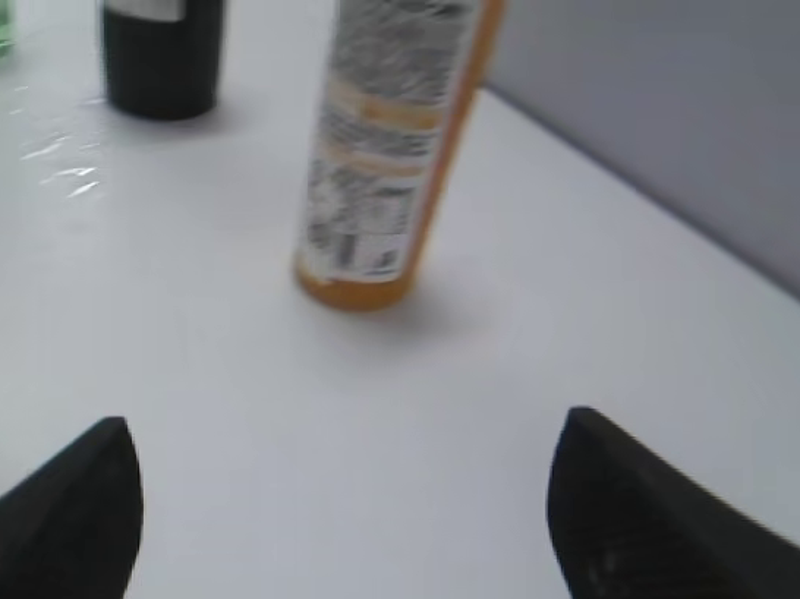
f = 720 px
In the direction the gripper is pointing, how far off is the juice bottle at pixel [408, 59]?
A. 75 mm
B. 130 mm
B.
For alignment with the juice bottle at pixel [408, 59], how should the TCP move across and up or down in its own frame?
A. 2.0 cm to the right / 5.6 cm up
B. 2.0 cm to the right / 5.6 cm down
A.
